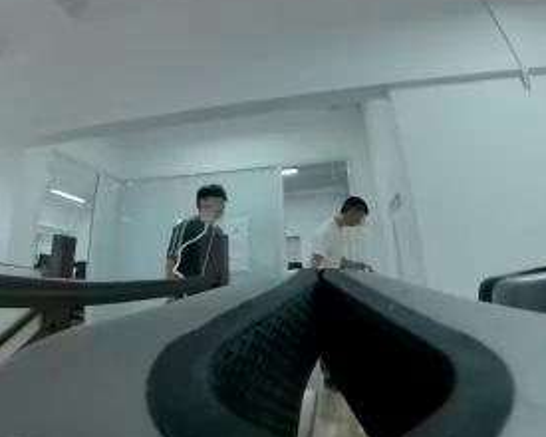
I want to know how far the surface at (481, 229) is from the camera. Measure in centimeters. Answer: 187.2cm
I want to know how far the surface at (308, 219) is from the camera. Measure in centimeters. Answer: 505.8cm
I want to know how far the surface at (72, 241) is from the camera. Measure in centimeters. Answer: 256.1cm
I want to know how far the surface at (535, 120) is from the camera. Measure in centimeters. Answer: 180.1cm
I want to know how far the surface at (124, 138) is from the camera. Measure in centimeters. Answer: 489.5cm
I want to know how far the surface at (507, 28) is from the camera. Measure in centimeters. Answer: 185.4cm
